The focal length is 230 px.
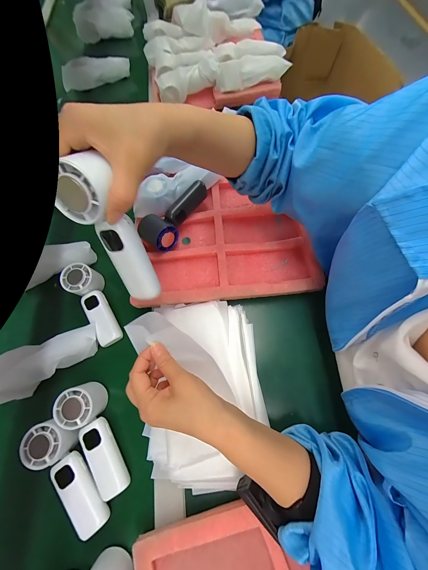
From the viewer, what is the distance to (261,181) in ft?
1.067

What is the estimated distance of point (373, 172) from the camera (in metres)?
0.211

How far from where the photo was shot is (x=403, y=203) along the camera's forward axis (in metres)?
0.171

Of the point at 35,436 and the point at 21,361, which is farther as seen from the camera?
the point at 21,361

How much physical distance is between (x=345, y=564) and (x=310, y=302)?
29.5cm

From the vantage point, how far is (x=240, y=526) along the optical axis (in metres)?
0.286

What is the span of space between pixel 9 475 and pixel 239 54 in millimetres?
994

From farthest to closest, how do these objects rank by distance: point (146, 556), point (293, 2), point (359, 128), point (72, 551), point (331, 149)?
1. point (293, 2)
2. point (72, 551)
3. point (146, 556)
4. point (331, 149)
5. point (359, 128)

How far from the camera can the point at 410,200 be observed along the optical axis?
0.168m

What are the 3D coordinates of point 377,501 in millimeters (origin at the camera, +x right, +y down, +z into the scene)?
(155, 205, 219)

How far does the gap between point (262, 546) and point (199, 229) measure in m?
0.475

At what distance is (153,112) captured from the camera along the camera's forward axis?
0.664 ft

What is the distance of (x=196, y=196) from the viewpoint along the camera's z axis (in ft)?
1.466

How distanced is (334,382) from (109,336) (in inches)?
14.27

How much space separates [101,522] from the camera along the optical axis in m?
0.301

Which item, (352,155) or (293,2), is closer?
(352,155)

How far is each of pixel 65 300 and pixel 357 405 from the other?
1.601 ft

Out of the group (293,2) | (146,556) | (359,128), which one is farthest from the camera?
(293,2)

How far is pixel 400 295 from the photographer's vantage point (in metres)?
0.214

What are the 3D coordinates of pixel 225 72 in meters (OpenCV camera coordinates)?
(0.028, -0.508, 0.551)

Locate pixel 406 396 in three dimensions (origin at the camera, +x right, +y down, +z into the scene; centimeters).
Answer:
(16.3, 9.4, 19.6)

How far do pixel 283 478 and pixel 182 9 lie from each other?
1.077m

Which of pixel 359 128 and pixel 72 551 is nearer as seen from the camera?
pixel 359 128
